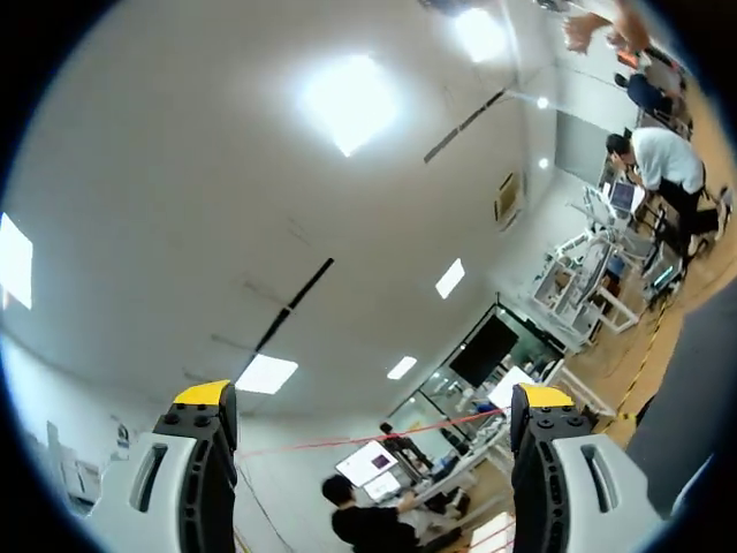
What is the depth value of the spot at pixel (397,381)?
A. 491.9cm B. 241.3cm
A

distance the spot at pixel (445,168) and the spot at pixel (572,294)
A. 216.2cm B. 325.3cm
B

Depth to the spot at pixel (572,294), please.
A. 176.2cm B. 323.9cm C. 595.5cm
B

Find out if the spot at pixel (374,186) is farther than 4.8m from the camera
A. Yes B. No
B

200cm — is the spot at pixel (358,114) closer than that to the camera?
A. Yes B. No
A

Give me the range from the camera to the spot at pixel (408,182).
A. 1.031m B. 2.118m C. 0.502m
B

